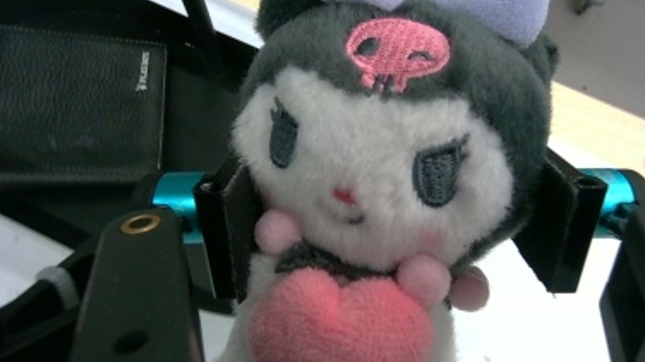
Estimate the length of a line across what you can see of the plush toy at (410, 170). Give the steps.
Actual span ≈ 6.7 cm
Endpoints: (240, 157), (538, 181)
Span in pixels = √((538 - 240)² + (181 - 157)²) = 299 px
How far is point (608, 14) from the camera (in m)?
1.313
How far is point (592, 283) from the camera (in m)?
0.238
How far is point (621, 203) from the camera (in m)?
0.082
